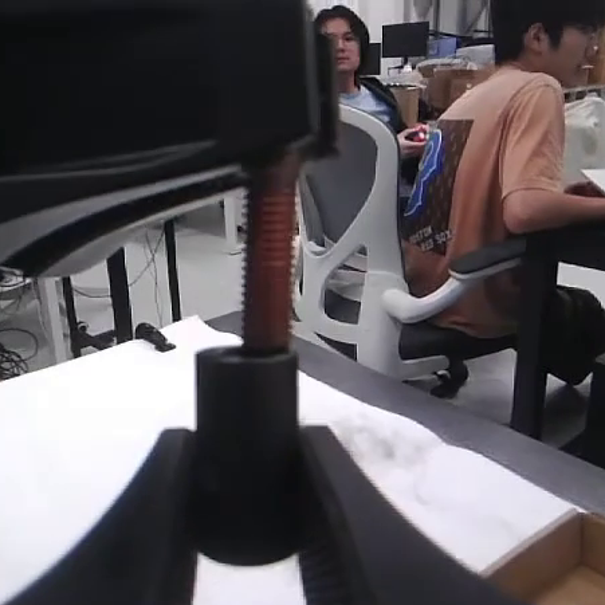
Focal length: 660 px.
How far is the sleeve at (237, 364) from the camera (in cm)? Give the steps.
Physical size ≈ 1.7 cm
Opposite edges: (196, 367), (297, 361)
Size in the image = √((297 − 196)² + (367 − 361)²) = 101 px
Distance from the camera = focal length × physical size / size in the image = 660 × 1.7 / 101 = 11.1 cm
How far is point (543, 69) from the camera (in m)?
1.524
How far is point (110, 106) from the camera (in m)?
0.110
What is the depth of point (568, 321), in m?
1.708
